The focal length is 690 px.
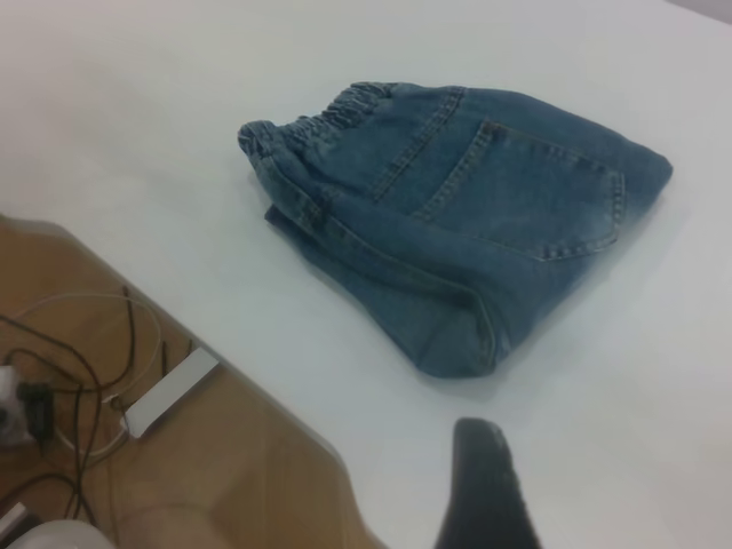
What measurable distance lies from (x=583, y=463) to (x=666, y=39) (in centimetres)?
44.8

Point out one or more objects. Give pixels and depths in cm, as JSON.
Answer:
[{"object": "small white box", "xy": [172, 392], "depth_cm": 143.3}]

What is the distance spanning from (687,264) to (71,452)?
123.9 centimetres

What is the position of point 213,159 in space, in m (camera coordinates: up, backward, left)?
(0.111, -0.632, 0.133)

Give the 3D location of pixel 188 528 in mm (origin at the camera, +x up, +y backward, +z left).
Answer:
(-457, -1292, 317)

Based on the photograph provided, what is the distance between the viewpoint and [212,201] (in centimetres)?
59.7

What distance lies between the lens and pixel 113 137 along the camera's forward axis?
26.01 inches

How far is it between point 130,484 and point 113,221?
0.905m

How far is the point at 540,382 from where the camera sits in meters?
0.481

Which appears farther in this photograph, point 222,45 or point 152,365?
point 152,365

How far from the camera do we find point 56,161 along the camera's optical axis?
644mm

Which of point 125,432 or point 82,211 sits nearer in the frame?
point 82,211

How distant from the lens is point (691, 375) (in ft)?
1.555

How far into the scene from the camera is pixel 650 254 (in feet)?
1.759

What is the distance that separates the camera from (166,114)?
2.223ft

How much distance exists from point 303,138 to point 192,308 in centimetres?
16.1

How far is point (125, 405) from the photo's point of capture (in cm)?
143.4

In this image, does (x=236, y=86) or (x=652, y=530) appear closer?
(x=652, y=530)
